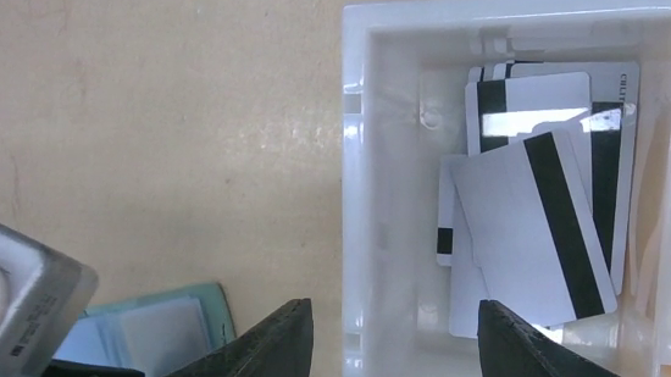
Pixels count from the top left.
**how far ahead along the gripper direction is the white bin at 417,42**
98 mm

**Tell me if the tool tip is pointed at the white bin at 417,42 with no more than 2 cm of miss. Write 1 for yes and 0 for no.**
0

